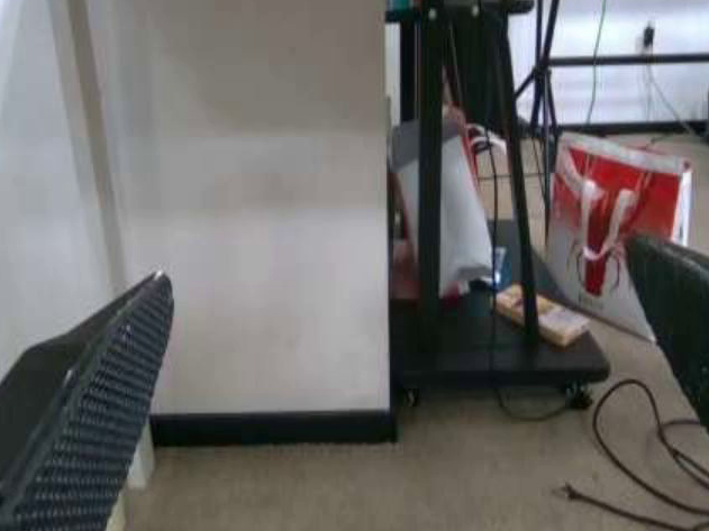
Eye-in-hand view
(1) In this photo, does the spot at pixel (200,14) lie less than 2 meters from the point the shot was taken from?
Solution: Yes
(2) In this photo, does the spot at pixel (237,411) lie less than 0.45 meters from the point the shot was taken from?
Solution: No
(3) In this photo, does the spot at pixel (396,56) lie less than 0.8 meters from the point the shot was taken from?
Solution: No
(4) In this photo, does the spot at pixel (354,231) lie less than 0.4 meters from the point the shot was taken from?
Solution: No
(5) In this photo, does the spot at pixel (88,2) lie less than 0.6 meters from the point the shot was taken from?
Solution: No
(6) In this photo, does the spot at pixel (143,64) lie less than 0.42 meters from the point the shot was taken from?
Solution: No
